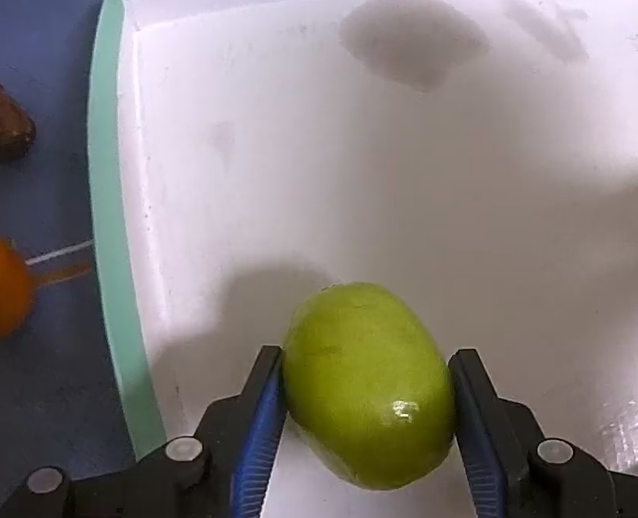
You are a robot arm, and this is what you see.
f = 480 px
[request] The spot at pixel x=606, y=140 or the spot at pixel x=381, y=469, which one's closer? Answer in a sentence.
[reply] The spot at pixel x=381, y=469 sits closer.
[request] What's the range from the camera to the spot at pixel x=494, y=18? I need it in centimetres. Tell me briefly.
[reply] 18.0 cm.
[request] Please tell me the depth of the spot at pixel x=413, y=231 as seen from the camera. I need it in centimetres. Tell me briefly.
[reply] 15.1 cm from the camera.
